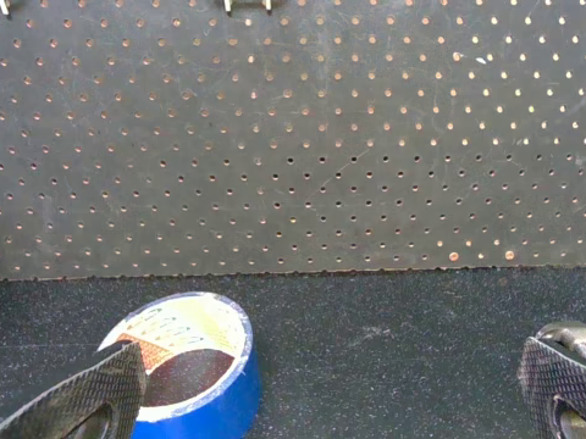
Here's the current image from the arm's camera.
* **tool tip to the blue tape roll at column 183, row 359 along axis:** 5.1 inches
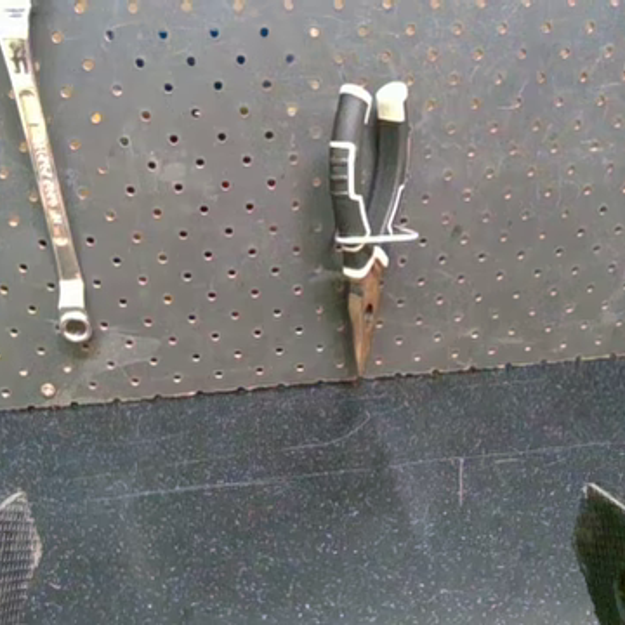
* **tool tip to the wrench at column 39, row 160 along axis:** 8.4 inches
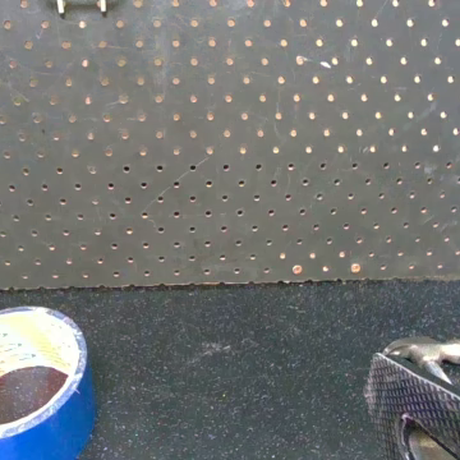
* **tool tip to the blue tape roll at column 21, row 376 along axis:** 5.1 inches
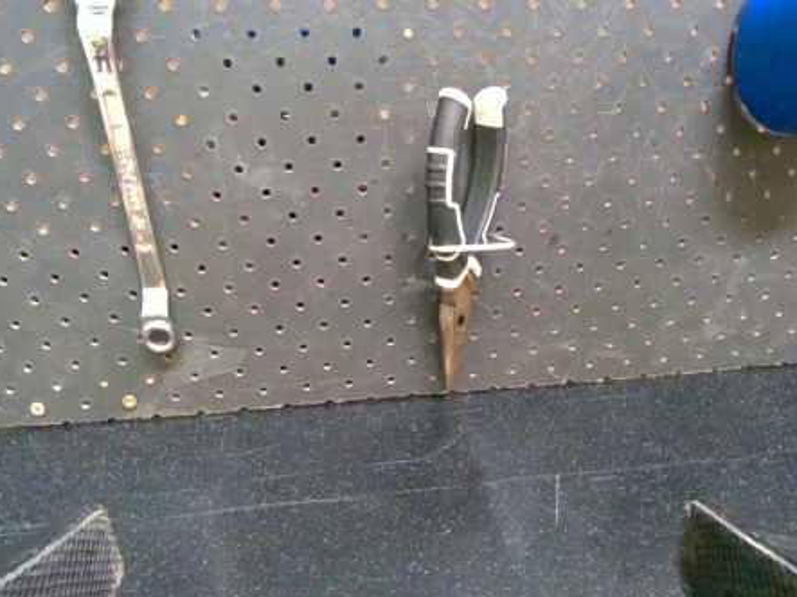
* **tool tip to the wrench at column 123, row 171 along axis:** 8.4 inches
